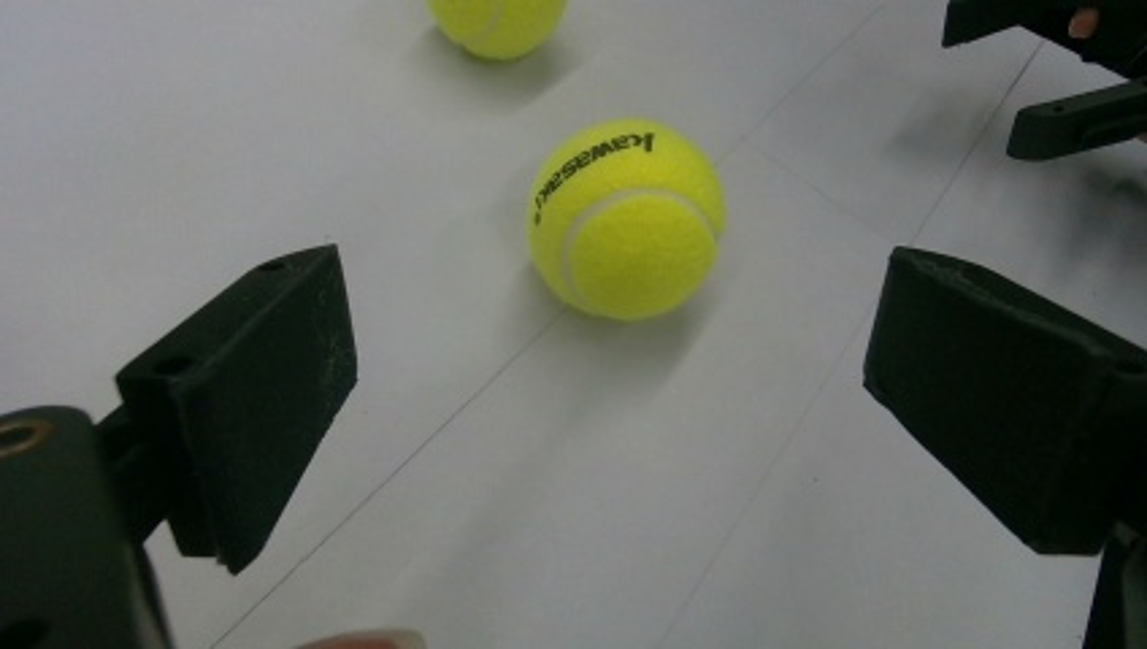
- How wide is the tennis ball at pixel (626, 209), for grasping purposes? (in mm) Digits only.
= 59
- Quick one: depth of the tennis ball at pixel (626, 209)? (in mm) Digits only.
= 172
